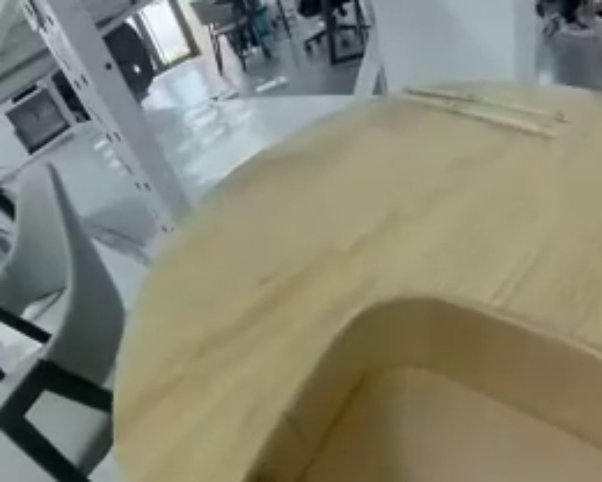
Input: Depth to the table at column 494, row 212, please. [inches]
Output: 9.7 inches
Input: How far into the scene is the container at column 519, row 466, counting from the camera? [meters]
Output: 0.123 meters
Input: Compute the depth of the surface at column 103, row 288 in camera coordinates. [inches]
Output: 19.7 inches
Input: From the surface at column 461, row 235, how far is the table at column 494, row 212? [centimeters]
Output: 3.6 centimeters
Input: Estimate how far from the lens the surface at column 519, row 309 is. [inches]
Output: 7.1 inches
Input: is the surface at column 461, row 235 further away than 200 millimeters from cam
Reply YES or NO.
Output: YES
